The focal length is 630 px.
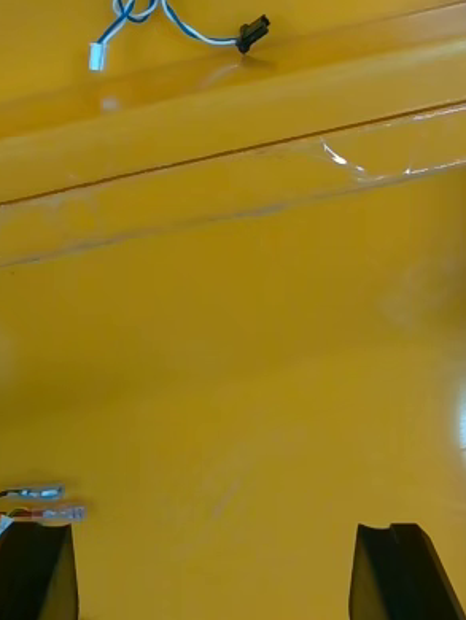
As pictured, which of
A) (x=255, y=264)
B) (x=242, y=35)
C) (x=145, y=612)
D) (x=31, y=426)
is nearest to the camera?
(x=242, y=35)

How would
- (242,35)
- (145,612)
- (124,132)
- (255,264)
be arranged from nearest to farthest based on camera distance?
(124,132) < (242,35) < (255,264) < (145,612)

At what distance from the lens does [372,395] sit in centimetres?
25.7

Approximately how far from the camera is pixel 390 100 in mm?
145

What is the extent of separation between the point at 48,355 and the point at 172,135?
0.124 m

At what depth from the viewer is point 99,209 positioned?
5.98 inches

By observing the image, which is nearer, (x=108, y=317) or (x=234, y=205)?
(x=234, y=205)

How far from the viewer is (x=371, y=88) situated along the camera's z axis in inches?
5.65

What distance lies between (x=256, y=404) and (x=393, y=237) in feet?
0.277

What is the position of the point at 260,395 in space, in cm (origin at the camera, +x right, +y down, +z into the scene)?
(1.1, 3.3, 25.4)

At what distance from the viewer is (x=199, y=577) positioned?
29.1cm

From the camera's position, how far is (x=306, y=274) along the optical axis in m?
0.233

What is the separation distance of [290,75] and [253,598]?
24.1cm

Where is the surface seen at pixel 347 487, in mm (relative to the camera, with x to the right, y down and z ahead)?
(48, 74, 275)

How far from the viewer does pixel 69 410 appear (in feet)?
0.824

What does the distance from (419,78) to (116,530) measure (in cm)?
22.0

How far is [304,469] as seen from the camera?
0.886 ft

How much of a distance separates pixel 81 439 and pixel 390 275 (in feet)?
0.450

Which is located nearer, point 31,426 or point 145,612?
point 31,426

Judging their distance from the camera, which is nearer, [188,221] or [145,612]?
[188,221]

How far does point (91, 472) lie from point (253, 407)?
0.072 meters

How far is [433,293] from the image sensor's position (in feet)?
0.788

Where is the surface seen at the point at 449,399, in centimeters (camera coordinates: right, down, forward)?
(8.7, 3.6, 26.1)
